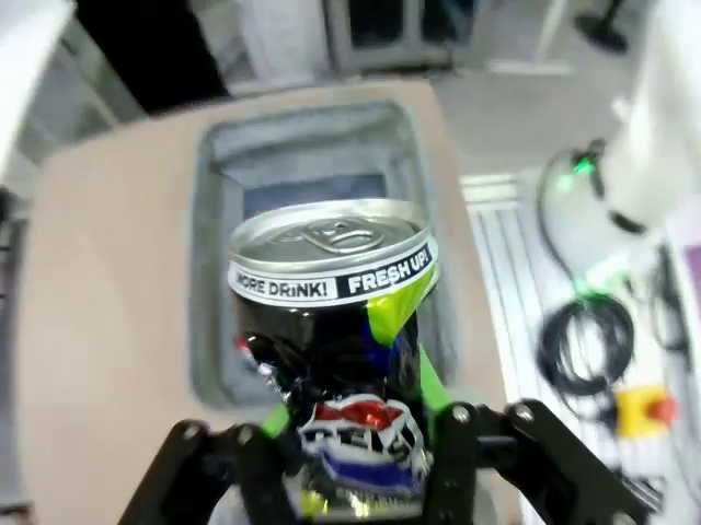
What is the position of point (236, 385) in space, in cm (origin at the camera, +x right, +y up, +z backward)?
(-10.9, -11.1, -35.7)

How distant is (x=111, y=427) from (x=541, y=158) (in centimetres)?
154.8

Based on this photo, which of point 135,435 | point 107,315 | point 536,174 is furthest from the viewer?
point 536,174

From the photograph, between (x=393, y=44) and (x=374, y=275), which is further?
(x=393, y=44)

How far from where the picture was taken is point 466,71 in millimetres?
1540

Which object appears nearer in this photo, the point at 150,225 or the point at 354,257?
the point at 354,257

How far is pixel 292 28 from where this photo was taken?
130.5cm

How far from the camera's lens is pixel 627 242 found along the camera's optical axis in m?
0.413

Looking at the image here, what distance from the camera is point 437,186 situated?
1.428 feet

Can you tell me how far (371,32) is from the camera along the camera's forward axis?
4.406ft

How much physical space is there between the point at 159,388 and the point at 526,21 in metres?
2.071

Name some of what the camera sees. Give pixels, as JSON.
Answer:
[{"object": "basket", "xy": [218, 273]}]

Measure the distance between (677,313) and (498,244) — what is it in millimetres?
334

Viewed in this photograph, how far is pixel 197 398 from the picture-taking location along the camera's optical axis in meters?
0.286

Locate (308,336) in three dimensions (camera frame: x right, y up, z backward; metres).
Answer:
(-0.012, -0.019, -0.111)

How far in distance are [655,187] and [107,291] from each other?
0.629 m

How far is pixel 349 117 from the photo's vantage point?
394 mm

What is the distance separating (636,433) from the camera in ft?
1.330
